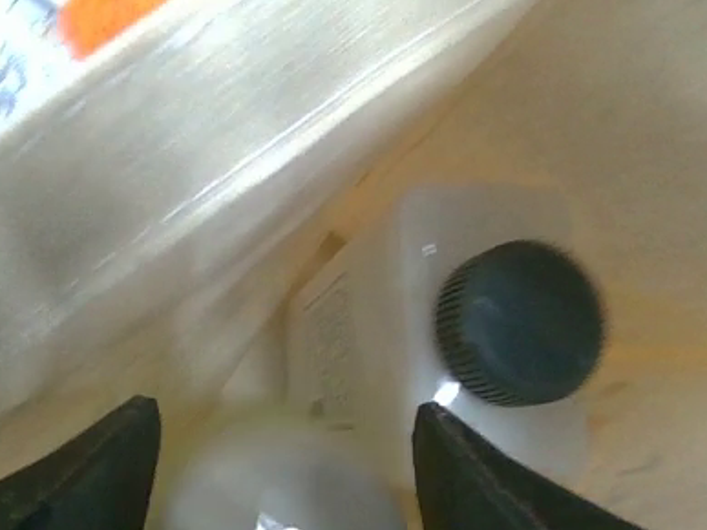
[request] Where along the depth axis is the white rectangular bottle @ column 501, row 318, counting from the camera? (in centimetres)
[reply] 15.2
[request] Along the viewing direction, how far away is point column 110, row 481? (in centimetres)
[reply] 10.8
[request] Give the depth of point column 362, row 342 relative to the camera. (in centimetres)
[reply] 18.1
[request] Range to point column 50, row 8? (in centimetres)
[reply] 32.4
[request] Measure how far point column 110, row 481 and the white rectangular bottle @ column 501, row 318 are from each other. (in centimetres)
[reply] 8.6
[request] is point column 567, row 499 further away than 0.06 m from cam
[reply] Yep
